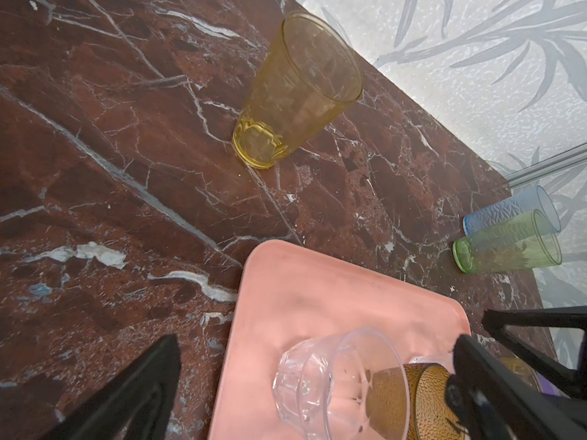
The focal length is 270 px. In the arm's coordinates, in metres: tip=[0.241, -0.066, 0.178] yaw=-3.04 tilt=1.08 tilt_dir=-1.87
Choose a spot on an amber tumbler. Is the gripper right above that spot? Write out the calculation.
Amber tumbler: at (308, 84)
Where the gripper would land: (189, 351)
Error right in the picture ≈ 0.018 m
Error up in the picture ≈ 0.166 m
Picture right, in the arm's axes = (cos(yaw), sin(yaw)) = (cos(-3.04), sin(-3.04)) = (-0.995, -0.101)
Picture up, in the arm's axes = (-sin(yaw), cos(yaw)) = (0.101, -0.995)
Move = error right × picture right + error up × picture up = 0.018 × (-0.995, -0.101) + 0.166 × (0.101, -0.995) = (-0.001, -0.167) m
Goal = tip + move = (0.241, -0.066) + (-0.001, -0.167) = (0.240, -0.233) m
Length of the move = √((-0.001)² + (-0.167)²) = 0.167 m
Lined up (within 0.02 m)? 0.167 ≥ 0.02, so no
